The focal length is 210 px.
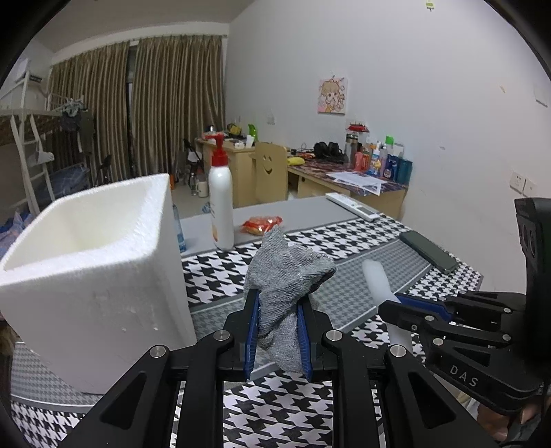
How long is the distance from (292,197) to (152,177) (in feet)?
3.36

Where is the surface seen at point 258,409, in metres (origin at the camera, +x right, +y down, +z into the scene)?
(-0.017, 0.158, 0.150)

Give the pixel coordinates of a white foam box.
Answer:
(86, 262)

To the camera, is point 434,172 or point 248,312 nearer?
point 248,312

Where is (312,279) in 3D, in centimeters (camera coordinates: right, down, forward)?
(1.8, 1.9, 10.2)

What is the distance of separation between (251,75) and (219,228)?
2.83 meters

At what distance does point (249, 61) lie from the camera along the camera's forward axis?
6.956 feet

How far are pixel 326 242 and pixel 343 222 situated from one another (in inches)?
4.84

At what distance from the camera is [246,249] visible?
38.1cm

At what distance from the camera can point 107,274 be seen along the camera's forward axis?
78 mm

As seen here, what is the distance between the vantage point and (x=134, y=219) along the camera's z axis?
0.689 ft

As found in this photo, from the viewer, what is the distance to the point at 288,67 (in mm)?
1581

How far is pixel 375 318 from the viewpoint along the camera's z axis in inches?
9.93

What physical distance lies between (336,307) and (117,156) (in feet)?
12.43

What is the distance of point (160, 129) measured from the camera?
2752 millimetres

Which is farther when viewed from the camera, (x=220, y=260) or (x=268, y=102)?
(x=268, y=102)

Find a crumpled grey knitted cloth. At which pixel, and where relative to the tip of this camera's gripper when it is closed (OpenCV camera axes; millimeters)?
(288, 276), offset (6, -17, -25)

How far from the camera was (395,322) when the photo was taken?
0.14m

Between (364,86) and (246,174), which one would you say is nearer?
(364,86)
